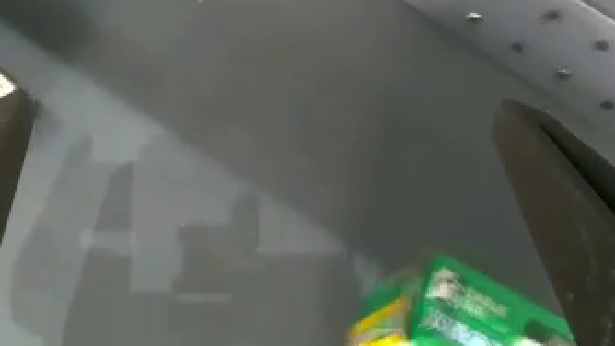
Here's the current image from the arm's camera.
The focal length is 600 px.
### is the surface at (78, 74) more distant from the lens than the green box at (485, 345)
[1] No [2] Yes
2

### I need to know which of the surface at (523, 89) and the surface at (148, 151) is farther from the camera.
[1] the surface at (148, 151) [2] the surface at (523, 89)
2

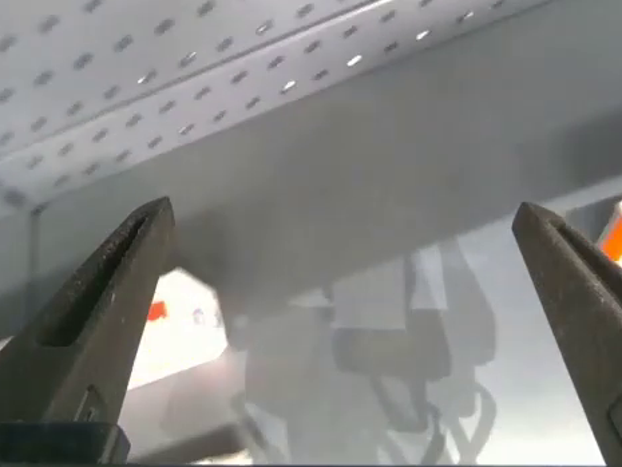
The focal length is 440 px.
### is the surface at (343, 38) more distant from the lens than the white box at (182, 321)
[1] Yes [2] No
1

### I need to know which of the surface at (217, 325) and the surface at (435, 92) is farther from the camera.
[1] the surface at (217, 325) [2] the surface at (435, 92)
2

